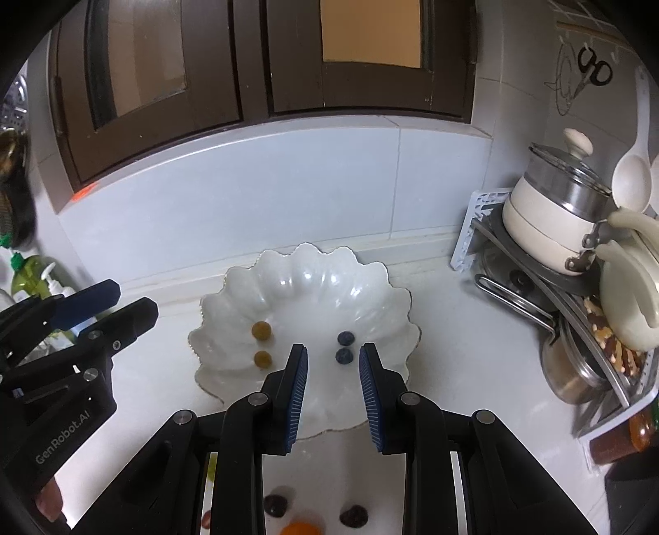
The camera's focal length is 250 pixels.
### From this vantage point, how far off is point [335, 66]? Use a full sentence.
Seen from the camera, point [335, 66] lies at a depth of 272 millimetres.

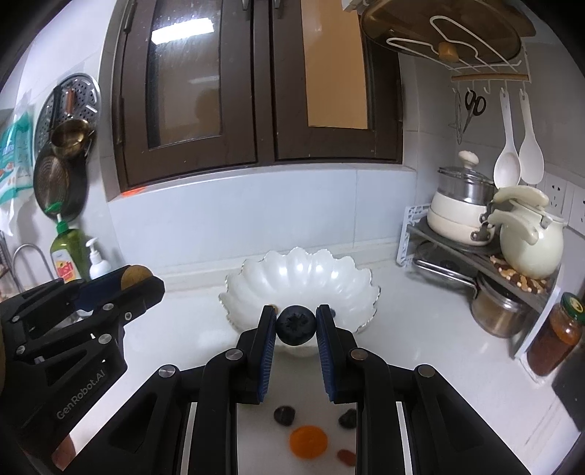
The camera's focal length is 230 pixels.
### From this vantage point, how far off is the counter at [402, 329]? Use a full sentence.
Seen from the camera, the counter at [402, 329] lies at a depth of 371 millimetres.

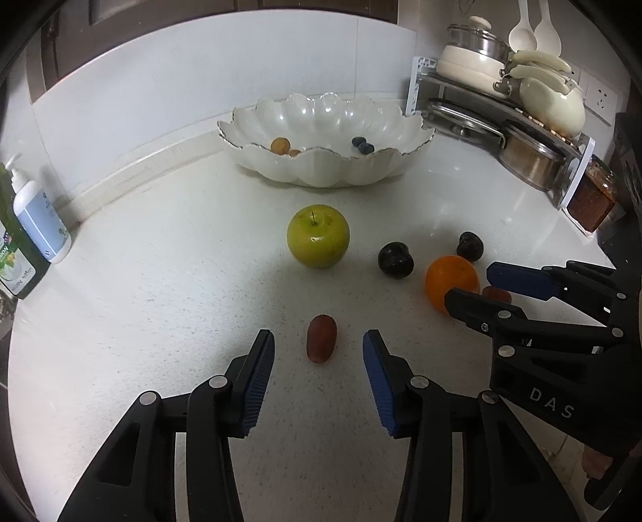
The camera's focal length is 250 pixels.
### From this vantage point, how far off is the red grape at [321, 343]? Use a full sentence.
Seen from the camera, the red grape at [321, 343] lies at a depth of 150 millimetres.

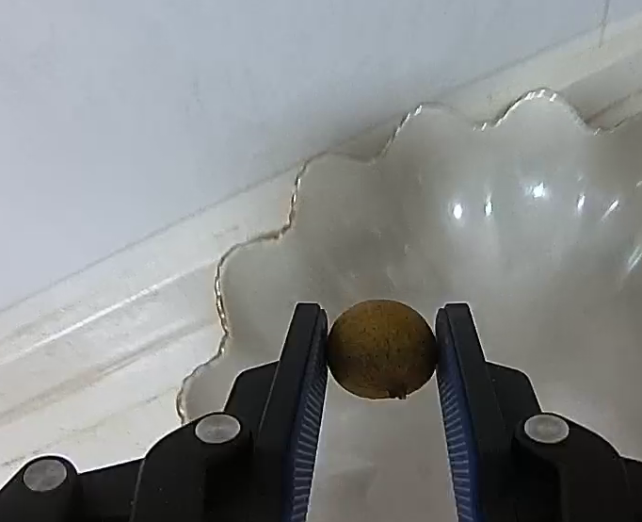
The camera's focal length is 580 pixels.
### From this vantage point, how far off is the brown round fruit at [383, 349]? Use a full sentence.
Seen from the camera, the brown round fruit at [383, 349] lies at a depth of 116 millimetres.

